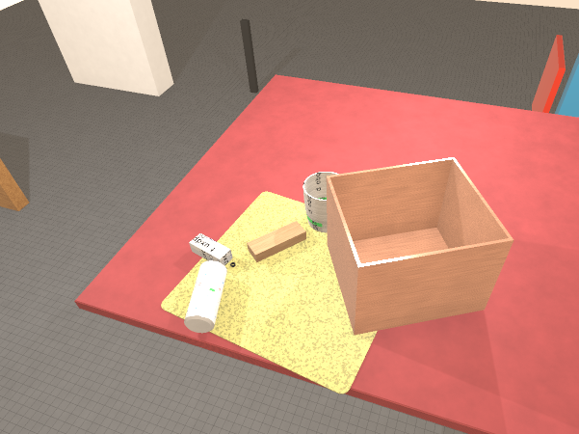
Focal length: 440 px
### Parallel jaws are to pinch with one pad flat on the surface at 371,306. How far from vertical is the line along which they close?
90°.

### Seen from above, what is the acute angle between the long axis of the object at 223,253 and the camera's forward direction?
49°.

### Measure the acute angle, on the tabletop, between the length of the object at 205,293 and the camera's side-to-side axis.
85°.

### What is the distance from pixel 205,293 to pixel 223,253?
12.1 centimeters.

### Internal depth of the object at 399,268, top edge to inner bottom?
18.3 centimeters.

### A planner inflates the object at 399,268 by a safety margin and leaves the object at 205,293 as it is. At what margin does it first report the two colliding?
21.2 centimeters.

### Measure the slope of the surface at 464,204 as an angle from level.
90°.

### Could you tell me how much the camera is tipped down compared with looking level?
43°.

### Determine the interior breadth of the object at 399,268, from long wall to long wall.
21.3 centimeters.

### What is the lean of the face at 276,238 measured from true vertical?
89°.

